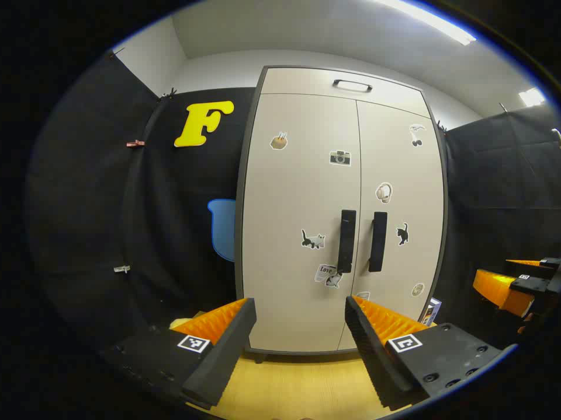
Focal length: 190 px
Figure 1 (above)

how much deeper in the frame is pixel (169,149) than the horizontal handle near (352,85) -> about 38.2cm
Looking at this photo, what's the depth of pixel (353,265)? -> about 37.0cm
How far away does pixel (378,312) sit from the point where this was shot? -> about 10.0cm
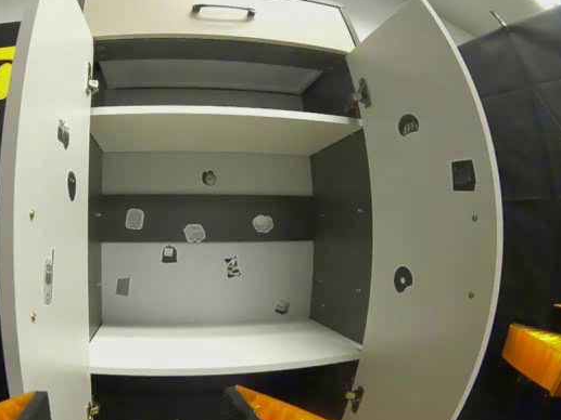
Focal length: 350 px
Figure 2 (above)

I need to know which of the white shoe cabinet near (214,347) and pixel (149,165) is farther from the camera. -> pixel (149,165)
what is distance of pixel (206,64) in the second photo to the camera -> about 63.7cm
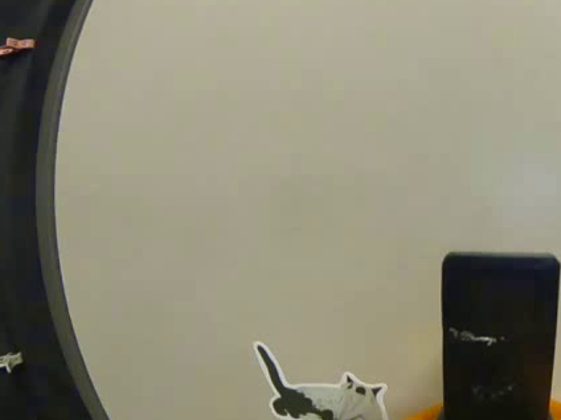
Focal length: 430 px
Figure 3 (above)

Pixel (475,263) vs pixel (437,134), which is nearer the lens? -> pixel (475,263)
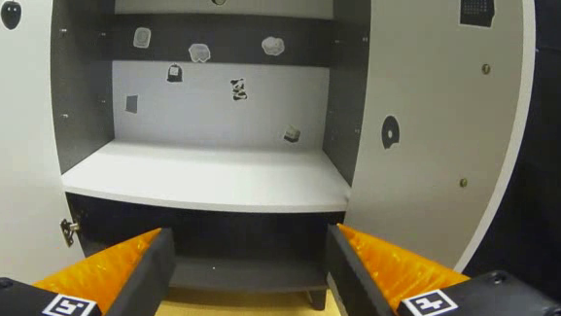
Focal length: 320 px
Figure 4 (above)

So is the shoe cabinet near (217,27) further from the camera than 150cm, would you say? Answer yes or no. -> no
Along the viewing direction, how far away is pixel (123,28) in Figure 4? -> about 57.8cm
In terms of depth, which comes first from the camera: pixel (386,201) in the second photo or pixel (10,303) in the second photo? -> pixel (10,303) in the second photo
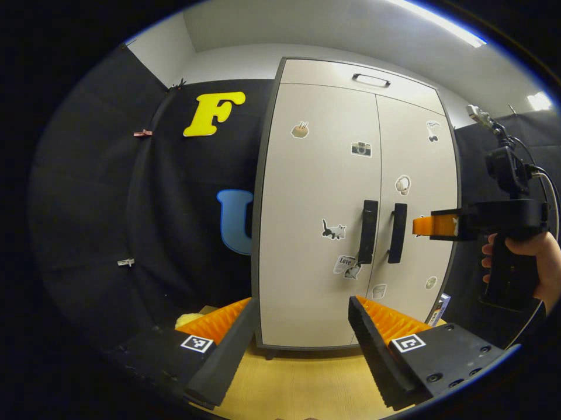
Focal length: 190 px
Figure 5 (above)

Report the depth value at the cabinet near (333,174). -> about 36.6cm
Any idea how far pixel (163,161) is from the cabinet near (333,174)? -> about 79.2cm
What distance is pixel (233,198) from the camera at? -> about 75.3cm
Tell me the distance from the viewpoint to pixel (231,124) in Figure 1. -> about 77.4cm
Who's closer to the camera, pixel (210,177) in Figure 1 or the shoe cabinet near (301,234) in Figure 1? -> the shoe cabinet near (301,234) in Figure 1
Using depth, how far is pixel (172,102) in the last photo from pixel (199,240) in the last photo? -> about 86.0cm
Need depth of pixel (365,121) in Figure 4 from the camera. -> about 41.6cm
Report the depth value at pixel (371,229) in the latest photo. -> about 32.8cm
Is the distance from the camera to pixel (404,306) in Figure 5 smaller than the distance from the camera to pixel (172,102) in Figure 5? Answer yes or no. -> yes
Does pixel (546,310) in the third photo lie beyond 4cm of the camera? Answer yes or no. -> yes
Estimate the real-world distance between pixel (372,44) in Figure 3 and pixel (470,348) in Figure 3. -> about 11.5cm
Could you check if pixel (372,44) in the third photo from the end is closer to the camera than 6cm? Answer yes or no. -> no
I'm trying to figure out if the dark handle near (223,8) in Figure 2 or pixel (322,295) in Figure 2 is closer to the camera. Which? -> the dark handle near (223,8) in Figure 2
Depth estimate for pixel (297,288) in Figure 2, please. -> about 82.3cm
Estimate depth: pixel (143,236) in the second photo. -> about 71.0cm
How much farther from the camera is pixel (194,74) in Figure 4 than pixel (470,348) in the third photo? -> 54.6cm
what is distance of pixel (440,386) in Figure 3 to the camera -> about 13.2cm
